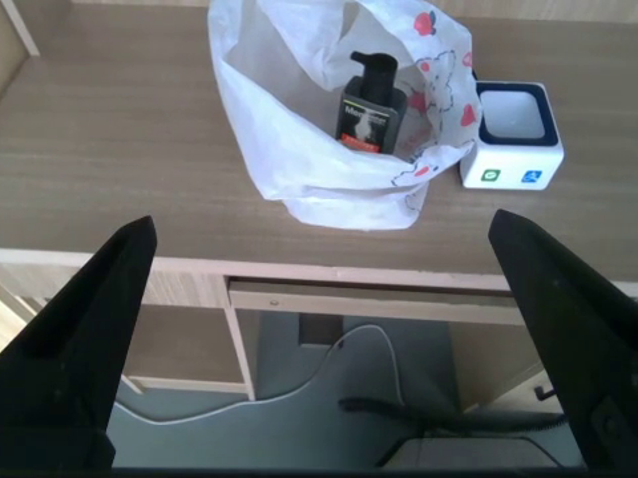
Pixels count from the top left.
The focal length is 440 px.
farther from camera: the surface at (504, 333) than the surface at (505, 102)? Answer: Yes.
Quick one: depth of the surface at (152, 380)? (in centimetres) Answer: The surface at (152, 380) has a depth from the camera of 96.2 centimetres.
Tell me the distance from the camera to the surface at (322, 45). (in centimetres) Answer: The surface at (322, 45) sits 54.8 centimetres from the camera.
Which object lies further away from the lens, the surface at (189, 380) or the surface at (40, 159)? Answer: In this photo, of the surface at (189, 380) and the surface at (40, 159), the more distant one is the surface at (189, 380).
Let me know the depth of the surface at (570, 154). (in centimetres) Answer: The distance from the camera to the surface at (570, 154) comes out to 56.8 centimetres.
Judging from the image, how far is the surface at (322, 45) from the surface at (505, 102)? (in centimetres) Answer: Taking depth into account, the surface at (322, 45) and the surface at (505, 102) are 22.2 centimetres apart.
